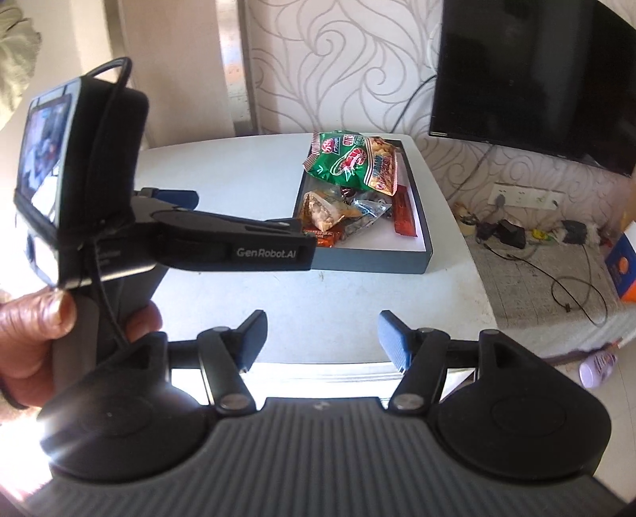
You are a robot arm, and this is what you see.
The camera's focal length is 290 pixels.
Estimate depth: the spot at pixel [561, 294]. roughly 72.5 cm
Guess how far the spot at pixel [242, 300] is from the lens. roughly 33.6 cm
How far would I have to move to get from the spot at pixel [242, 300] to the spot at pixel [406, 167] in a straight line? roughly 34.7 cm
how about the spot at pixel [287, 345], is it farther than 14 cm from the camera yes
